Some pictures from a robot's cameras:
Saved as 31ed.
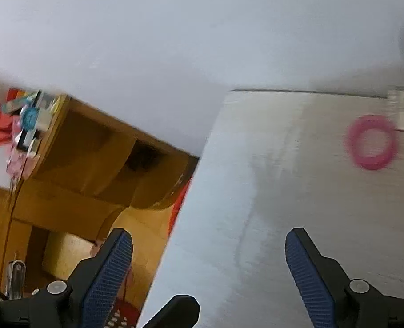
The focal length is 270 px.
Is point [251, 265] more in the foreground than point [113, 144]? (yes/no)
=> yes
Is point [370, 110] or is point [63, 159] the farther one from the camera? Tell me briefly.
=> My answer is point [63, 159].
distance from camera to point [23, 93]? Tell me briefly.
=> Its depth is about 1.402 metres.
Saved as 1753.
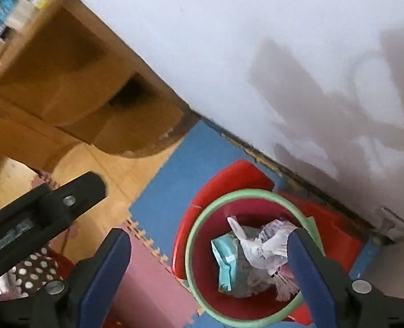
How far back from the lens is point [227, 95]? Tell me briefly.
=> Maybe 0.564 metres.
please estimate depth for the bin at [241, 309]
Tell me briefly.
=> The bin at [241, 309] sits about 0.469 metres away.
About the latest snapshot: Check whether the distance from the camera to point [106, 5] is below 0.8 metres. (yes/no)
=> yes
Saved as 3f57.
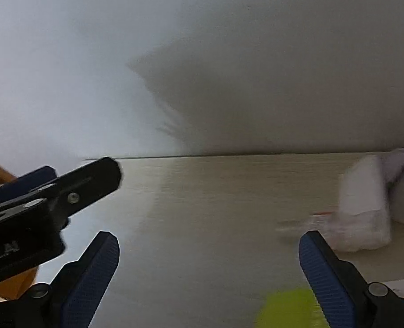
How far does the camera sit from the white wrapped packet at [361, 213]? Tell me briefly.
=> Maybe 0.192 metres.
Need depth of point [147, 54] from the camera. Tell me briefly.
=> I'd say 0.239 metres.
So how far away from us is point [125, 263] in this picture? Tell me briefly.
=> Looks like 0.330 metres.
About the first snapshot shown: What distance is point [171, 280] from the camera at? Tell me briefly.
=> That's 0.319 metres.
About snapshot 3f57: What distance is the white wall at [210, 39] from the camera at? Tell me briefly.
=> It's roughly 0.208 metres from the lens.
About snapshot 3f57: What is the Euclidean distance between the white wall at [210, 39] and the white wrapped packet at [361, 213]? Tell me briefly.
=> approx 0.187 metres
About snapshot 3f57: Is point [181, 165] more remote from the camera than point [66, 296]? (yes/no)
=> yes
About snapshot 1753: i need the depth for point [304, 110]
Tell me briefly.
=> Approximately 0.368 metres.
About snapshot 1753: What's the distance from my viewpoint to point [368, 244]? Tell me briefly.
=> 0.696 metres, roughly.
